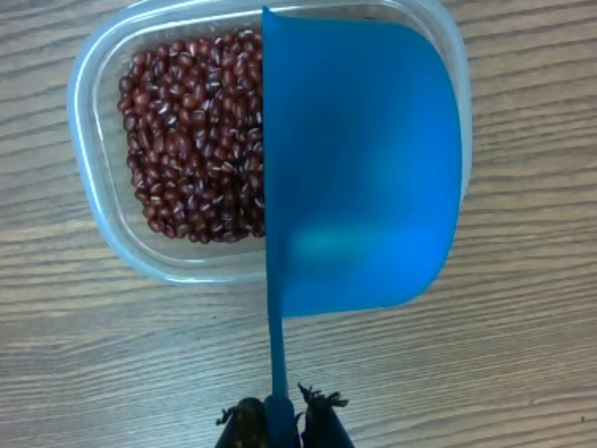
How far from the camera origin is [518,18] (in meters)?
0.273

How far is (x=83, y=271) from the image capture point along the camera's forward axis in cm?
29.0

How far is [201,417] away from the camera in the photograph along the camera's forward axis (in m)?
0.323

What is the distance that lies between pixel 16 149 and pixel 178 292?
11.4cm

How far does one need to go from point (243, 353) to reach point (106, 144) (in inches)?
6.20

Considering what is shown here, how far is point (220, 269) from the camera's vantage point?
226 millimetres

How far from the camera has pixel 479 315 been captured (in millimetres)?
320

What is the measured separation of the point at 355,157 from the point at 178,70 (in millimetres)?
96

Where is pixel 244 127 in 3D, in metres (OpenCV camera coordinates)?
(-0.024, -0.042, 0.227)

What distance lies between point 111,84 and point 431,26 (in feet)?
0.429

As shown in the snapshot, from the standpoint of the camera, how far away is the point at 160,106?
224mm

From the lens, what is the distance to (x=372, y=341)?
1.046 ft

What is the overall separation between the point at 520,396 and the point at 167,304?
240 millimetres

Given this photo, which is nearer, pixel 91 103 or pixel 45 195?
pixel 91 103

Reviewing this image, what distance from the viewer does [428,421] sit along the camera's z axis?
33.9cm

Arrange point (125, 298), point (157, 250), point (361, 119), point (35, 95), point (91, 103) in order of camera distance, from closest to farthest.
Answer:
1. point (361, 119)
2. point (91, 103)
3. point (157, 250)
4. point (35, 95)
5. point (125, 298)

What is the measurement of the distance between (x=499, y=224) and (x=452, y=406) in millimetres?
127

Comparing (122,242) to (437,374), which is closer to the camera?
(122,242)

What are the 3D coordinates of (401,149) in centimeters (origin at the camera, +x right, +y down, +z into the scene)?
(3.5, -2.5, 17.6)

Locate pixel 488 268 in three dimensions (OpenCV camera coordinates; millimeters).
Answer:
(116, 27, 312)

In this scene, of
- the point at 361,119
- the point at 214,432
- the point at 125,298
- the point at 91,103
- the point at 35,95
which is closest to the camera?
the point at 361,119

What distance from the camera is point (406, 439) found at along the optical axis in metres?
0.342

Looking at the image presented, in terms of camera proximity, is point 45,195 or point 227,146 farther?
point 45,195
